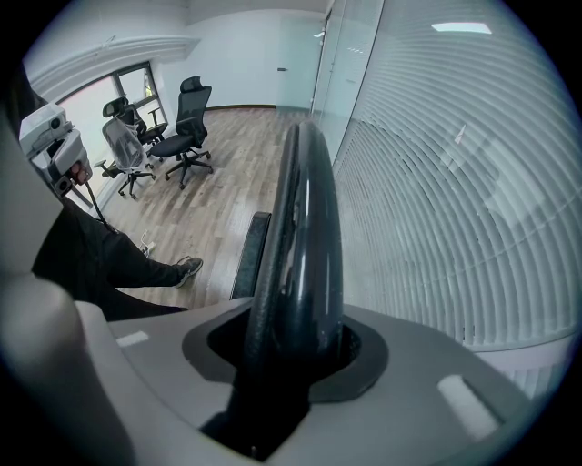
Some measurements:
Is the separation between point (181, 123) and the camera under 2.1 m? Yes
Can you see whether point (273, 189) or point (256, 108) is farther from the camera? Point (256, 108)
Check: point (232, 184) nearer than 2.3 m to camera? Yes
I want the one farther from the camera, point (391, 211) or point (193, 194). Point (193, 194)
Based on this photo, what's the distance between point (193, 194) and point (232, 184)? 0.45 m
